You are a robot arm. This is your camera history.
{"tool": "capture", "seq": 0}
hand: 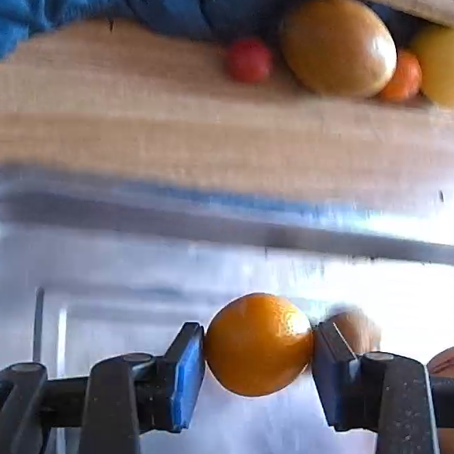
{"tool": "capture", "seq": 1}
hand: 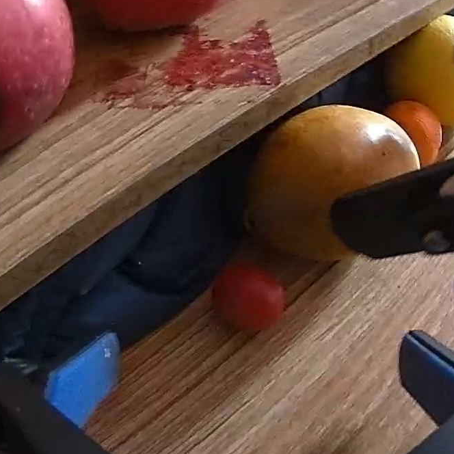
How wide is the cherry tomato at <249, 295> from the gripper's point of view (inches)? 1.0 inches
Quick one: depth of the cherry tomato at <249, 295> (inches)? 6.7 inches
